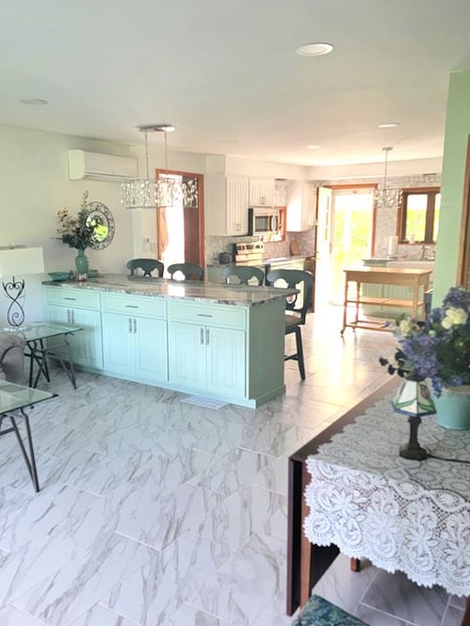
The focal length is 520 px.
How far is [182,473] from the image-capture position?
3163 mm

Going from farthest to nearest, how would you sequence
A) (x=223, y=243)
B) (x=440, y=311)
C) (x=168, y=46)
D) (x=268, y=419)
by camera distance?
(x=223, y=243)
(x=268, y=419)
(x=168, y=46)
(x=440, y=311)

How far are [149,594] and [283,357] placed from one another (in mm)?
2820

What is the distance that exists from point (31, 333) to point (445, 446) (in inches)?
150

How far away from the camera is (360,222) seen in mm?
9773

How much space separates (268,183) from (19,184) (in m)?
4.42

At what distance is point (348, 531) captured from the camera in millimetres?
1704

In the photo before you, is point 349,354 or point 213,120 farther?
point 349,354

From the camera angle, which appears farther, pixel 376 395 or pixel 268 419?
pixel 268 419

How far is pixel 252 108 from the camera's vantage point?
14.1 ft

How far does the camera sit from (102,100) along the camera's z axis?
154 inches

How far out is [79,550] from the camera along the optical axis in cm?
241

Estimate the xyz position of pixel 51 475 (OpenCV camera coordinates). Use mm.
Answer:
(-1114, 988, 3124)

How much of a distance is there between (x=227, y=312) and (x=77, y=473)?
1.73 metres

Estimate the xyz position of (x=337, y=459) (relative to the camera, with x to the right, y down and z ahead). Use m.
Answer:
(0.34, 0.48, 1.72)

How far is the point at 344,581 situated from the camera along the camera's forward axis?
2211 mm

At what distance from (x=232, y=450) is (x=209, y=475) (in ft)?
1.27

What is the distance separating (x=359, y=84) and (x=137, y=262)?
353 cm

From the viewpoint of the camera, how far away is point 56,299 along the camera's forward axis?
5428 millimetres

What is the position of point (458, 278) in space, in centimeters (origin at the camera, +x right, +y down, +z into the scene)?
(147, -23, 351)

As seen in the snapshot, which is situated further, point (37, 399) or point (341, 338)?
point (341, 338)

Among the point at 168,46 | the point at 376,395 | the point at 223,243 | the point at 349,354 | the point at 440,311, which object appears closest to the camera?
the point at 440,311

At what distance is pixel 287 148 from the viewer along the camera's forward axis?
22.5 ft
